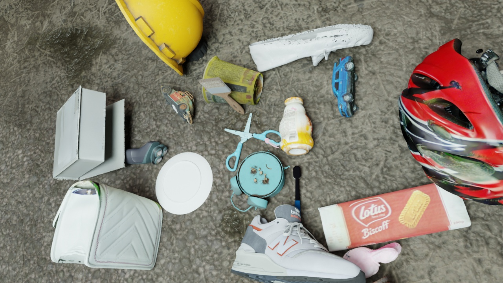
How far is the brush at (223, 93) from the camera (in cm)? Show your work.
Edges: (199, 79), (244, 113)
Physical size parallel to the image plane ≈ 11.2 cm
Apparent size = √((244 - 199)² + (113 - 79)²) = 56 px
Focal length ≈ 360 px
Distance from the camera = focal length · physical size / apparent size = 360 · 11.2 / 56 = 72.0 cm
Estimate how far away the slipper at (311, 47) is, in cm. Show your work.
Edges: (253, 61), (373, 34)
Physical size parallel to the image plane ≈ 24.9 cm
Apparent size = √((373 - 253)² + (61 - 34)²) = 123 px
Distance from the camera = focal length · physical size / apparent size = 360 · 24.9 / 123 = 72.9 cm
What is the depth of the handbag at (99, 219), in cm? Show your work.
Edges: (52, 224), (162, 224)
Physical size parallel to the image plane ≈ 20.3 cm
Apparent size = 162 - 52 = 110 px
Distance from the camera = focal length · physical size / apparent size = 360 · 20.3 / 110 = 66.4 cm
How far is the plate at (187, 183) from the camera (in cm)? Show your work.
Edges: (184, 152), (184, 214)
Physical size parallel to the image plane ≈ 13.1 cm
Apparent size = 214 - 152 = 62 px
Distance from the camera = focal length · physical size / apparent size = 360 · 13.1 / 62 = 76.1 cm
